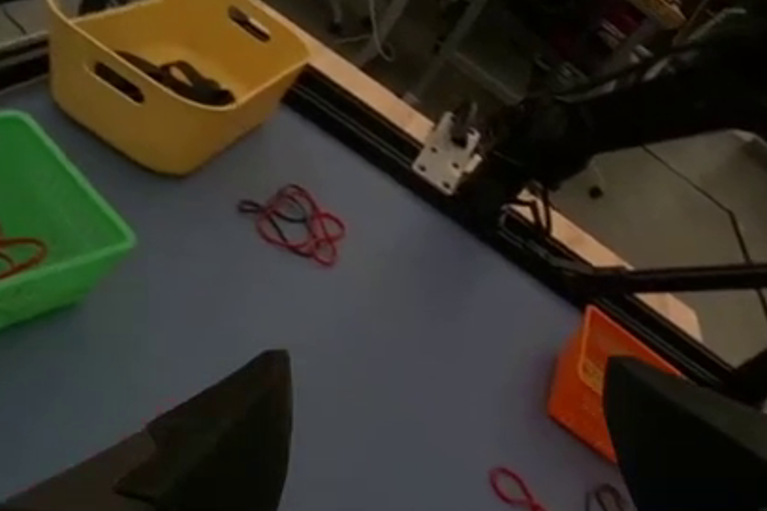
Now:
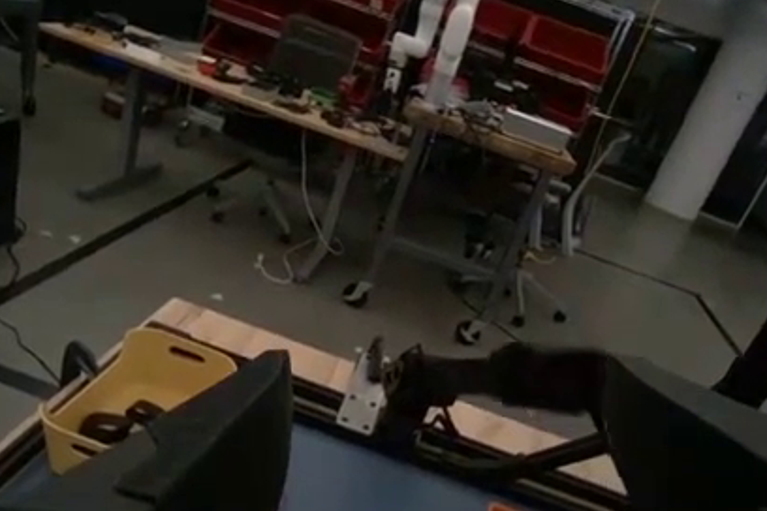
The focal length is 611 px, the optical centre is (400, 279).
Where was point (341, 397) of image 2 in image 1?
[419, 146]
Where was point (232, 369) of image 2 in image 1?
[302, 58]
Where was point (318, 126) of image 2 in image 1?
out of view
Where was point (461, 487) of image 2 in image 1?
[539, 286]
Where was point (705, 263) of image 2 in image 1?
[749, 187]
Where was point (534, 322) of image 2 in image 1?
[569, 190]
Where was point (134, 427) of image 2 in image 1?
[169, 83]
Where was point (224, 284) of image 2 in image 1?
hidden
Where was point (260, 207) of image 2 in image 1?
out of view
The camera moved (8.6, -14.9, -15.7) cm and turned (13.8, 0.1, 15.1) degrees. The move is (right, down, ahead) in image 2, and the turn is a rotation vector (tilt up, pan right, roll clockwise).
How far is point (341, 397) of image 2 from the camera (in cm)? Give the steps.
Match in image 1: (419, 146)
Lens distortion: small
Without the rotation = (419, 146) rotated by (-13.8, -0.1, -15.1) degrees = (402, 293)
Parallax in y = 293 − 397 = -104 px
Pixels from centre = 293 − 279 = 14 px
Depth = (focal length × move down − pixels from centre × move ahead) ÷ parallax = (611 × (-14.9) − 14 × (-15.7)) ÷ (-104) = (-9103.9 − (-219.8)) ÷ (-104) = -8884.1 ÷ (-104) = 85.4 cm
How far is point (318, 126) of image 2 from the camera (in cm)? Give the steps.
Match in image 1: out of view, so can't triangulate
Estimated depth ≈ 274.2 cm
